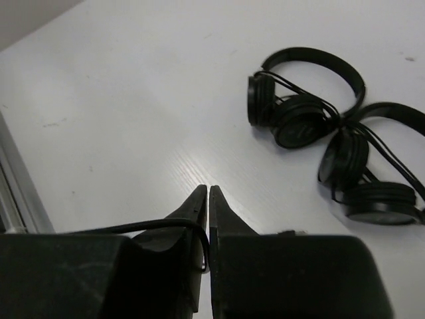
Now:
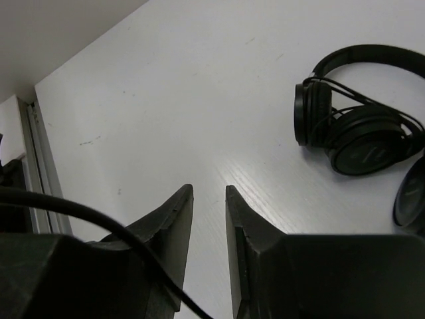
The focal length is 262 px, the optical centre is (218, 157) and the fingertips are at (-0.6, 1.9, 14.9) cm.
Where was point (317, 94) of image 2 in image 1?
[265, 84]
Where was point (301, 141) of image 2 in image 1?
[252, 122]
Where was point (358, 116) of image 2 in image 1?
[294, 102]
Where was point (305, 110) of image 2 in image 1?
[255, 97]
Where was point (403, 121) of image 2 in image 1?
[324, 107]
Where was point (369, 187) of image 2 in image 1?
[302, 157]
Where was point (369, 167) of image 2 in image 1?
[302, 141]
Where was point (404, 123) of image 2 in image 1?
[324, 108]
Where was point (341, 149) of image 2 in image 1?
[282, 127]
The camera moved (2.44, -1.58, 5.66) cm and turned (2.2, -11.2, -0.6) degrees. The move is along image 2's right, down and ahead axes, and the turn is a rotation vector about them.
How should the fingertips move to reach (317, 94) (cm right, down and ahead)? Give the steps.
Same point in image 1: (265, 84)
Lens distortion: small
Without the rotation = (265, 84) rotated by (-2.2, 11.2, 0.6) degrees = (320, 92)
Disparity in x = 320 - 317 = 3 px, too small to triangulate
Depth by eye ≈ 24.9 cm
Right of the camera = (x - centre x) * depth / focal length = (317 - 218) * 24.9 / 262 = 9.4 cm
Down from the camera = (y - centre y) * depth / focal length = (94 - 157) * 24.9 / 262 = -6.0 cm
From the fingertips = (right, down, depth) - fingertips = (9.4, -6.0, 24.9) - (-0.6, 1.9, 14.9) = (10.0, -7.9, 10.0) cm
Would the fingertips close on that exact spot? no
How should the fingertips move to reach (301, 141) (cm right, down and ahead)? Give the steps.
Same point in image 1: (252, 122)
Lens distortion: small
Without the rotation = (252, 122) rotated by (-2.2, 11.2, 0.6) degrees = (306, 131)
Disparity in y = 131 - 141 = -10 px
Pixels from centre = 131 - 157 = -26 px
Depth = (focal length * move down - pixels from centre * move ahead) / disparity = (262 * (-1.58) - (-26) * 5.66) / (-10) = (-413.96 - (-147.16)) / (-10) = -266.8 / (-10) = 26.7 cm
Right of the camera = (x - centre x) * depth / focal length = (301 - 218) * 26.7 / 262 = 8.5 cm
Down from the camera = (y - centre y) * depth / focal length = (141 - 157) * 26.7 / 262 = -1.6 cm
From the fingertips = (right, down, depth) - fingertips = (8.5, -1.6, 26.7) - (-0.6, 1.9, 14.9) = (9.1, -3.5, 11.8) cm
Would the fingertips close on that exact spot? no
